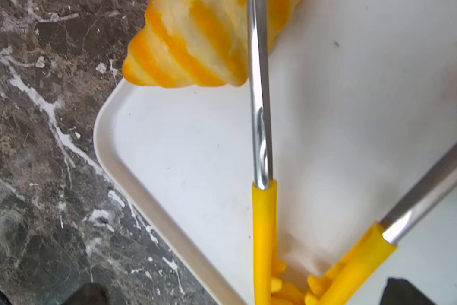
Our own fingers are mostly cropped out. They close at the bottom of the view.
Prompt: How far is it, along the gripper's heading, from the fingertips to the white tray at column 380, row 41?
Response: Something like 13.4 centimetres.

Prompt: For the gripper to line up with the white tray, what vertical move in the gripper frame is needed?
Response: The white tray is 5.2 centimetres up.

Prompt: Give the horizontal offset in the image from the fingertips to the white tray.
Response: About 8.8 centimetres to the right, I think.

